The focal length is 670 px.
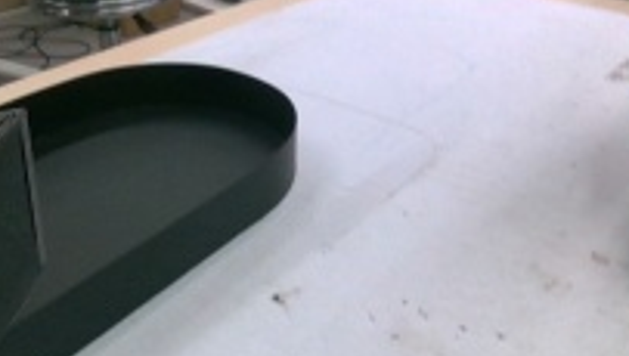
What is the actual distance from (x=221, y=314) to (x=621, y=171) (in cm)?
23.7

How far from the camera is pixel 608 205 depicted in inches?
13.70

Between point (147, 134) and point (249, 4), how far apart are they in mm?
332

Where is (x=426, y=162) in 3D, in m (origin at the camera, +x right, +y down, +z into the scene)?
(0.062, -0.009, 0.381)

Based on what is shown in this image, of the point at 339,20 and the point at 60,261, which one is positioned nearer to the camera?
the point at 60,261

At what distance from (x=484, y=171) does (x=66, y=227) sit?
0.721 feet

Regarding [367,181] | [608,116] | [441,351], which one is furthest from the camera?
[608,116]

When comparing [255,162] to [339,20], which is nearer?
[255,162]

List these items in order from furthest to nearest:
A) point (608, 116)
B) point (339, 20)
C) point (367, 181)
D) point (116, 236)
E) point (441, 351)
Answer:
point (339, 20), point (608, 116), point (367, 181), point (116, 236), point (441, 351)

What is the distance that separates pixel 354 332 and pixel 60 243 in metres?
0.143

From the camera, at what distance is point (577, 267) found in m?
0.307

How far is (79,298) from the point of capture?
0.247 meters

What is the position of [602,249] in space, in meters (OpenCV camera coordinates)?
(0.132, 0.032, 0.319)

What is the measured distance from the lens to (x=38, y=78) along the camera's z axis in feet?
1.674

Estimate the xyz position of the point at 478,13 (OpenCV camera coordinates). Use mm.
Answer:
(149, -150, 605)

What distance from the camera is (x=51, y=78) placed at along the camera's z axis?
50.8cm

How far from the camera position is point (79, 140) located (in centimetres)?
38.9

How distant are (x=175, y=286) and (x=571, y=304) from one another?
6.49 inches

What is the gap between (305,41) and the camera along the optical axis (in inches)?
21.17

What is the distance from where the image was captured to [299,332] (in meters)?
0.270

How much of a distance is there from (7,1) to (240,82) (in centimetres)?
246.6

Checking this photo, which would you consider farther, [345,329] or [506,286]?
[506,286]

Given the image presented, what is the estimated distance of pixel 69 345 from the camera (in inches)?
9.92
